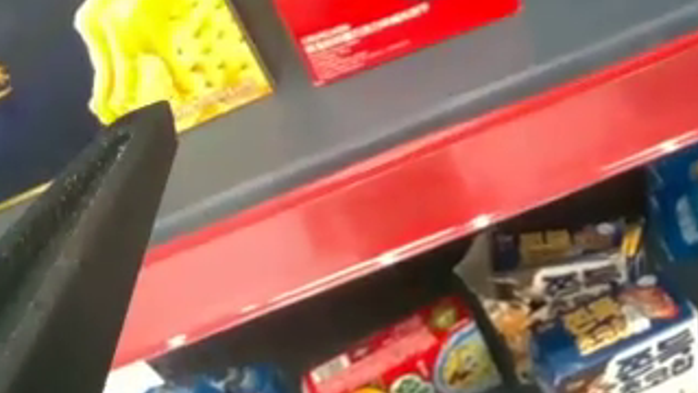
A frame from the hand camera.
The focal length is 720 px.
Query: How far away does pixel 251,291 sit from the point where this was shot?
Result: Roughly 29.0 cm from the viewpoint.
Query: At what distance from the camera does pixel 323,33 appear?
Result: Depth: 30.0 cm.
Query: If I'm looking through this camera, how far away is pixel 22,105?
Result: Roughly 30.6 cm from the viewpoint.
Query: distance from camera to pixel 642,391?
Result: It's roughly 49.9 cm from the lens.
